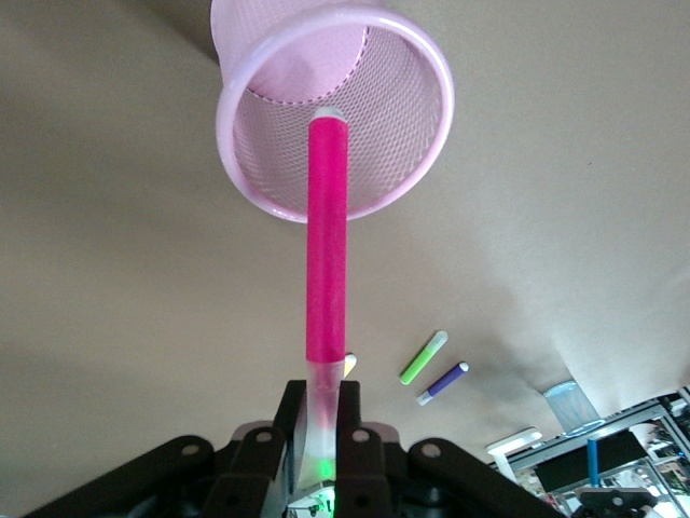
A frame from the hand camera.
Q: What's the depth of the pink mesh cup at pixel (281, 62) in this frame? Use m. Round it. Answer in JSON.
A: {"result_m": 0.22}
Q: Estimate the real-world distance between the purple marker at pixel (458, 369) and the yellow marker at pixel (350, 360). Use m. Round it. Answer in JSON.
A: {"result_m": 0.21}
